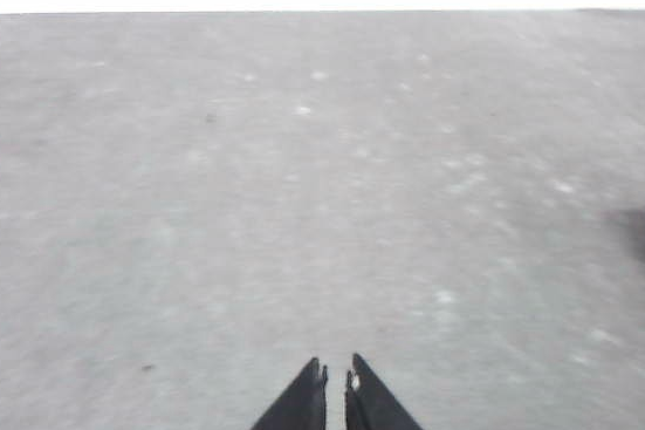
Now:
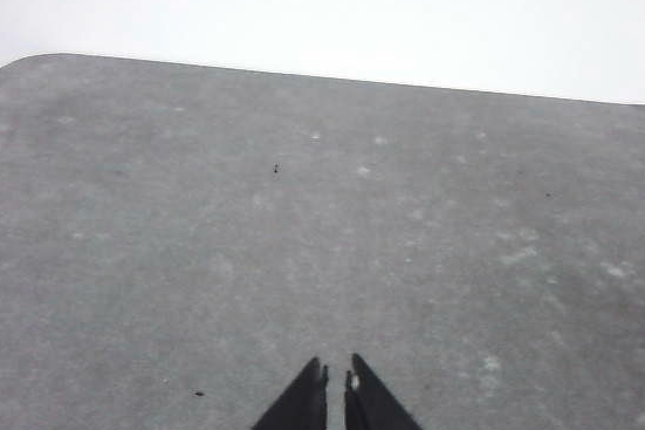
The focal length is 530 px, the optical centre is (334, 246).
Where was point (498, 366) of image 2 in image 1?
[450, 299]
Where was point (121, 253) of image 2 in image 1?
[50, 230]
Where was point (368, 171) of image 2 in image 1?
[308, 110]
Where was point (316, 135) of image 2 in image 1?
[250, 76]
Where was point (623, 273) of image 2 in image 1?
[570, 188]
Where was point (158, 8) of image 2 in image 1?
out of view
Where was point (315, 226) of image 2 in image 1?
[257, 177]
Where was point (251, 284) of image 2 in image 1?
[193, 246]
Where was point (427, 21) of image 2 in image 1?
out of view
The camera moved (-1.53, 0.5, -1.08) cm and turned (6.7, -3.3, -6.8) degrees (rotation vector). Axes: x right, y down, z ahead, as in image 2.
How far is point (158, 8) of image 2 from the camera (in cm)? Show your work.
In image 1: out of view, so can't triangulate
Estimated depth ≈ 66.4 cm
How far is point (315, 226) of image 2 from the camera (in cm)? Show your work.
In image 1: (257, 177)
Lens distortion: small
Corrected for the turn = (257, 177) rotated by (-6.7, 3.3, 6.8) degrees = (293, 233)
Shift in x = 293 − 315 = -22 px
Pixels from centre = 293 − 334 = -41 px
Depth = (focal length × move right − pixels from centre × move ahead) ÷ shift = (530 × (-1.53) − (-41) × (-1.08)) ÷ (-22) = (-810.9 − 44.28) ÷ (-22) = -855.18 ÷ (-22) = 38.9 cm
